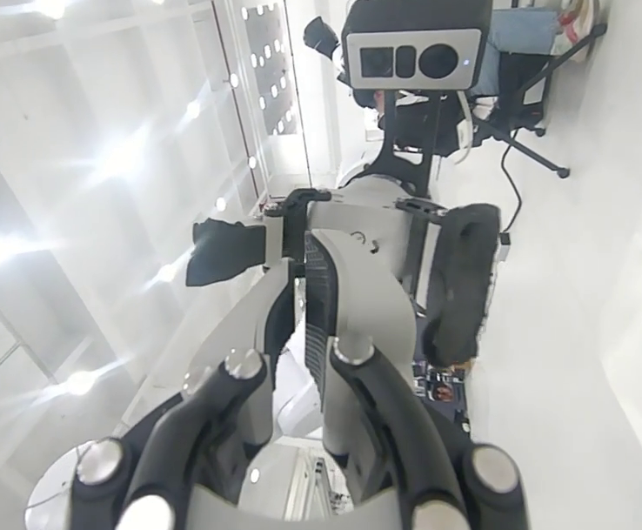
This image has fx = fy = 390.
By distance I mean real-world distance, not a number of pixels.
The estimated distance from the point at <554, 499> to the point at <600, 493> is 2 ft.
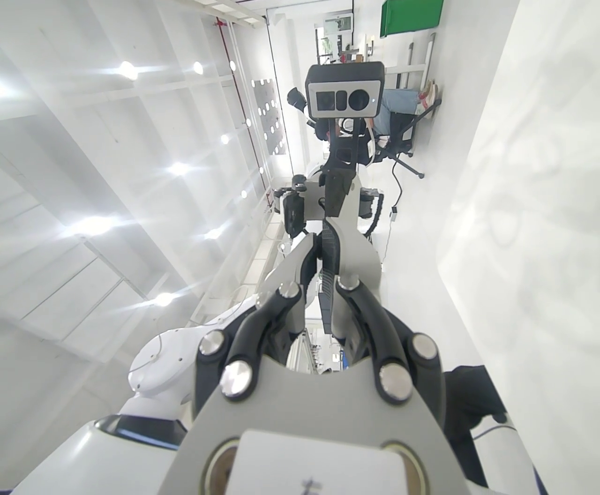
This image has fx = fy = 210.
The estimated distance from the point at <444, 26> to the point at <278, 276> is 9 ft.
